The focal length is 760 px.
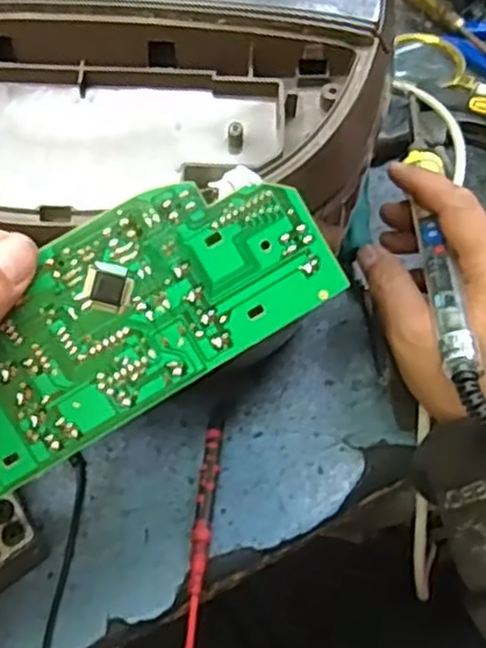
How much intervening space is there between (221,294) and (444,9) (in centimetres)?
48.4

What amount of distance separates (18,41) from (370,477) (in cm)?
29.7

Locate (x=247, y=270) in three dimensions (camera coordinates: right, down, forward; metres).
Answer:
(0.001, -0.018, 0.254)

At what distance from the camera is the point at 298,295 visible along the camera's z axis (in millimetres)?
257

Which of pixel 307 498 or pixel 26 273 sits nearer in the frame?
pixel 26 273

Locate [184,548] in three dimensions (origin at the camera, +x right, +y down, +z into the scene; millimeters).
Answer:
(-30, 114, 415)

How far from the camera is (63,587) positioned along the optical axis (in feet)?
1.330

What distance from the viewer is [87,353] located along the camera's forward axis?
0.828ft

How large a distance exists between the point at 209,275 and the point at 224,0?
0.108m

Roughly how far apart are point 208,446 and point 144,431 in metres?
0.040

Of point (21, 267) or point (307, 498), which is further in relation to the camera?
point (307, 498)

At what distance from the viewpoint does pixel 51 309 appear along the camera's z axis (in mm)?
248

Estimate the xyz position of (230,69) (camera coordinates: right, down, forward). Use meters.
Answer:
(-0.005, -0.098, 0.282)

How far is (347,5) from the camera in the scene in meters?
0.281

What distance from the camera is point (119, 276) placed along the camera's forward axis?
0.248 m

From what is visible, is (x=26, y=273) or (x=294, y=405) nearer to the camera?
(x=26, y=273)

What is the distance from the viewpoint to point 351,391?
464 millimetres

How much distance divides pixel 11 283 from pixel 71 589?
0.741 ft

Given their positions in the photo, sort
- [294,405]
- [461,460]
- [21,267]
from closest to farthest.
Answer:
[21,267]
[461,460]
[294,405]

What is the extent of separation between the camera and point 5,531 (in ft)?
1.234

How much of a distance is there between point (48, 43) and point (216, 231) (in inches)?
4.13

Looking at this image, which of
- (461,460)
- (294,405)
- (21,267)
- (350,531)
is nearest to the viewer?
(21,267)

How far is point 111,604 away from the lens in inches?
15.84
